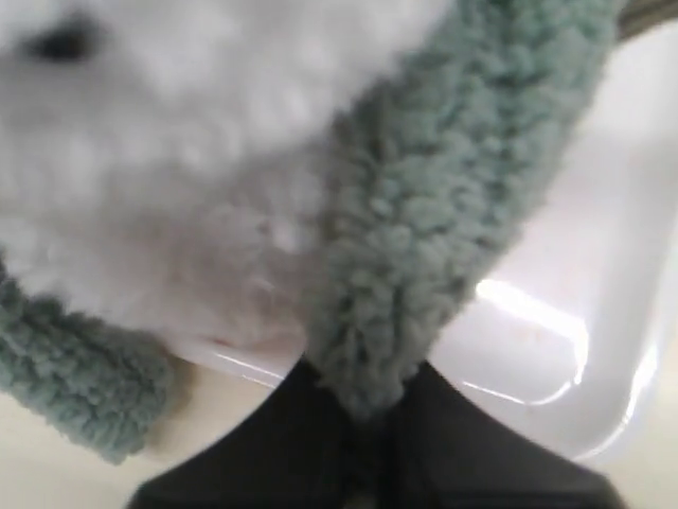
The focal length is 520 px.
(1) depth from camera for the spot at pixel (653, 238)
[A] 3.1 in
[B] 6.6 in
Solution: [B] 6.6 in
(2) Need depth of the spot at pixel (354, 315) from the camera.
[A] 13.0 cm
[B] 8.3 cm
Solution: [B] 8.3 cm
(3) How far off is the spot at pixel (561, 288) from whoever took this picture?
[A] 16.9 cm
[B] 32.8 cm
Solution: [A] 16.9 cm
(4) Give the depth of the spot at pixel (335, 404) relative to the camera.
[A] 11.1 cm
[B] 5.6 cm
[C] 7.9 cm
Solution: [C] 7.9 cm
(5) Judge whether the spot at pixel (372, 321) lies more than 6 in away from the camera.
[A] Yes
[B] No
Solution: [B] No
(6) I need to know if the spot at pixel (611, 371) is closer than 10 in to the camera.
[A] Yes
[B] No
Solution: [A] Yes
